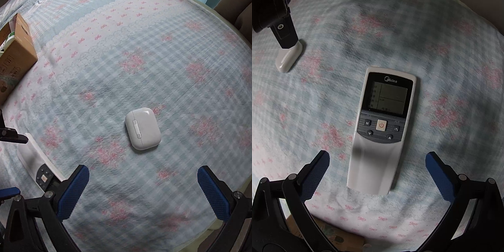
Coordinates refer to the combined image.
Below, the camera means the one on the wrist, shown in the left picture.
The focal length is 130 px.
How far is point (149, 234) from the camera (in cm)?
16.2
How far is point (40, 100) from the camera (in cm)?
18.1
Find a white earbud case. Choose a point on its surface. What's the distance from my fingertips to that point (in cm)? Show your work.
Where the fingertips would meet: pixel (143, 165), depth: about 12.9 cm
White earbud case: pixel (143, 132), depth: about 17.5 cm
Forward = object depth - fingertip depth = 17.5 - 12.9 = 4.6 cm
Right of the fingertips: about 0.0 cm
Down from the fingertips: about -3.3 cm
Straight-line distance = sqrt(forward^2 + right^2 + down^2) = sqrt(4.6^2 + 0.0^2 + (-3.3)^2) = 5.7 cm
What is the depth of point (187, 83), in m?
0.200
